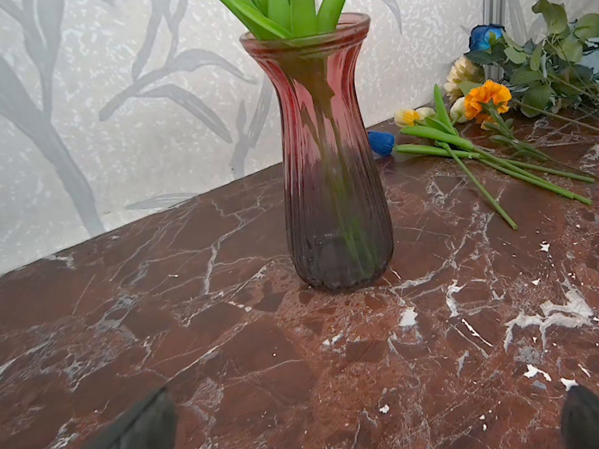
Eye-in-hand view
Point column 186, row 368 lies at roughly 35.1 cm from the camera.
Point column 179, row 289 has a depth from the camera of 43.6 cm.
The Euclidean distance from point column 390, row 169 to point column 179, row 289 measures 30.6 cm.
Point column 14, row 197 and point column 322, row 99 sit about 44.8 cm from each other.
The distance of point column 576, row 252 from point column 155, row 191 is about 55.3 cm.
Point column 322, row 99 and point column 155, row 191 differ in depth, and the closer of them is point column 322, row 99.
